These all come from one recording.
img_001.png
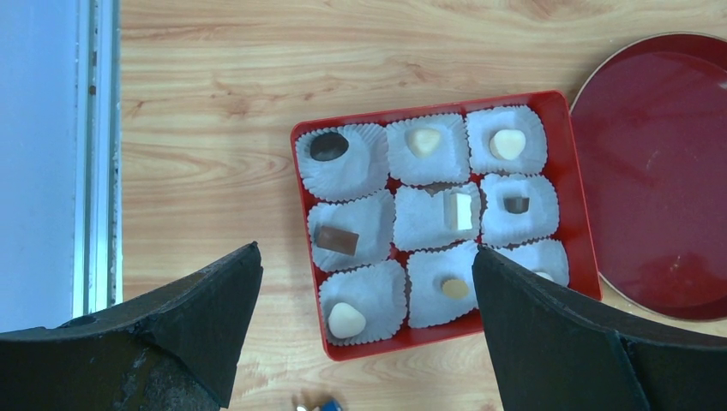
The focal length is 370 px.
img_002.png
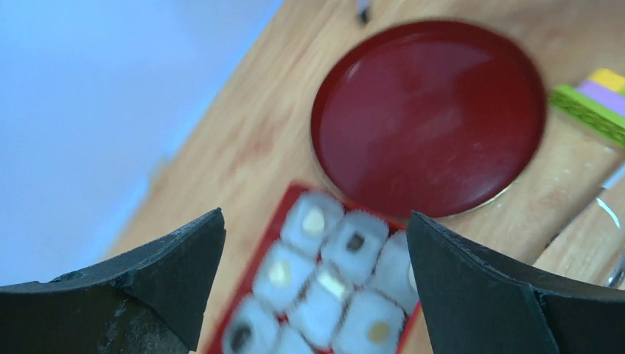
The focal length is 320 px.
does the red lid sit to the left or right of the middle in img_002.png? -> right
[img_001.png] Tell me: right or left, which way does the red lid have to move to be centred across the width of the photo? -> left
